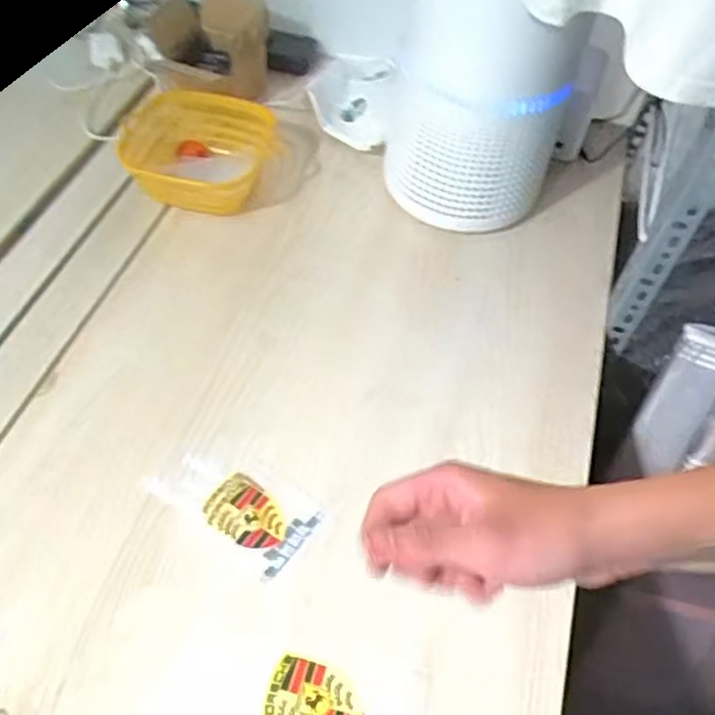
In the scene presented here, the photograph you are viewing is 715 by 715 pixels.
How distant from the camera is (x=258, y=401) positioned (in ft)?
2.33

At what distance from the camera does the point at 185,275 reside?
790 mm

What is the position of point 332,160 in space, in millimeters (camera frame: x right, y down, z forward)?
(-34, -267, 950)

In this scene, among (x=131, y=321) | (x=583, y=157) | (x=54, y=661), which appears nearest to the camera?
(x=54, y=661)

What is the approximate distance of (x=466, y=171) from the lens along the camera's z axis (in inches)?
29.67

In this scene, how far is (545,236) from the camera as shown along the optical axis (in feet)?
2.85

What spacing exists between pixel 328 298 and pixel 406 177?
6.45 inches

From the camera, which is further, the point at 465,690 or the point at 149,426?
the point at 149,426

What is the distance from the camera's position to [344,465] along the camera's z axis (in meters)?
0.67

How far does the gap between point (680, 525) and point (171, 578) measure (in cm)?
40.8

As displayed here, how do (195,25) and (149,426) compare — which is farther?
(195,25)

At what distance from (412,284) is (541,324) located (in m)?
0.15

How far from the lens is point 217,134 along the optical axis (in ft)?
2.91

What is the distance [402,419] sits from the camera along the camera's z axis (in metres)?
0.72

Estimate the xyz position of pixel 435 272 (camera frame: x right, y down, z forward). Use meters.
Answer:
(0.093, -0.101, 0.830)

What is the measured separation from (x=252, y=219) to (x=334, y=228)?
0.323 ft

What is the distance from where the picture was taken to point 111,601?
57.2cm

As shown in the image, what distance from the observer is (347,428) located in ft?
2.31

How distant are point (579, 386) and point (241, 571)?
1.278 ft

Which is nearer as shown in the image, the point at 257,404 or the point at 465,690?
the point at 465,690

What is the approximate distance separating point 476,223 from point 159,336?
0.39 m

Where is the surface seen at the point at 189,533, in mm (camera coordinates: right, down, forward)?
(-145, 152, 606)

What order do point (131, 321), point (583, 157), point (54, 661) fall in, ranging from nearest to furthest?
point (54, 661) → point (131, 321) → point (583, 157)
